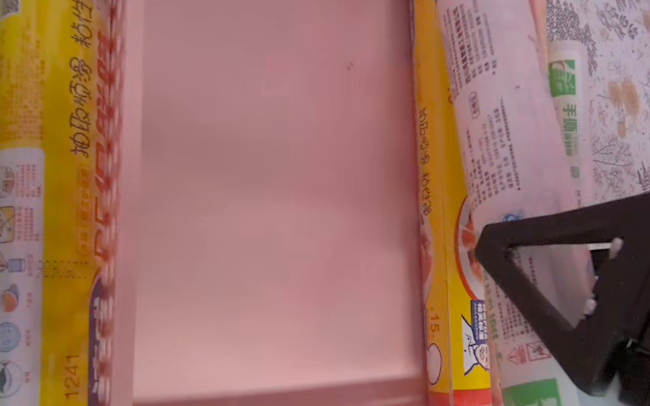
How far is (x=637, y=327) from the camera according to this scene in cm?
14.8

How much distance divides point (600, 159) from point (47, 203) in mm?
501

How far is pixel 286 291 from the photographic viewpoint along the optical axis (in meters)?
0.279

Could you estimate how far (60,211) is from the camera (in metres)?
0.194

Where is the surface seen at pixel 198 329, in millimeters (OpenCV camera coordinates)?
(-62, 61, 249)

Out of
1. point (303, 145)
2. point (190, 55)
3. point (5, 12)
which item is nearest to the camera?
point (5, 12)

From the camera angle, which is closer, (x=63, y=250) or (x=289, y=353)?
(x=63, y=250)

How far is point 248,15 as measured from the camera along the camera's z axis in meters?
0.306

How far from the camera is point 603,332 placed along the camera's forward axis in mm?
156

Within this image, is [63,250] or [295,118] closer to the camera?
[63,250]

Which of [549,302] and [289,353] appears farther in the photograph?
[289,353]

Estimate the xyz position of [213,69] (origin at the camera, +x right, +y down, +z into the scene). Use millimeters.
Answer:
(-59, -66, 286)

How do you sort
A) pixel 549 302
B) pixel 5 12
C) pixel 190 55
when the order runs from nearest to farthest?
1. pixel 549 302
2. pixel 5 12
3. pixel 190 55

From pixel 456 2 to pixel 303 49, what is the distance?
0.314 ft

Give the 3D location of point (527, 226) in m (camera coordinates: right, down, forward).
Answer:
(0.085, 0.010, 0.201)

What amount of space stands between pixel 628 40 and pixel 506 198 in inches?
19.80

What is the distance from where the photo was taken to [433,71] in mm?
346

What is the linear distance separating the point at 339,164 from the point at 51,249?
17.2 centimetres

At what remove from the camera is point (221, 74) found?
288mm

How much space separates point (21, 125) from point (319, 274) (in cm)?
15.8

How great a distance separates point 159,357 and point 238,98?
137 millimetres

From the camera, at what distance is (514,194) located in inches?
8.82

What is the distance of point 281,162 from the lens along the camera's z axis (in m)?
0.295
